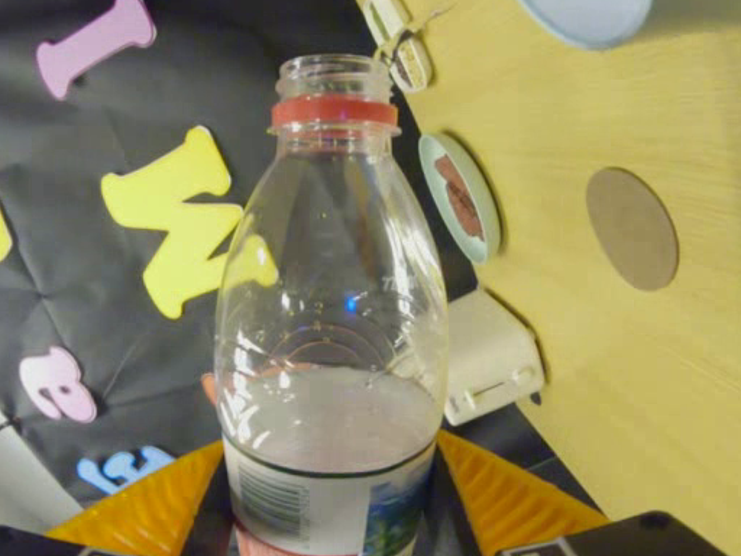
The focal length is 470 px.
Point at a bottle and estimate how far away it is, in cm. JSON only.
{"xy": [332, 293], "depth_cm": 9.8}
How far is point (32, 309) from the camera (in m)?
1.046
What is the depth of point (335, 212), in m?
0.101
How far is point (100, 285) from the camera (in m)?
1.000
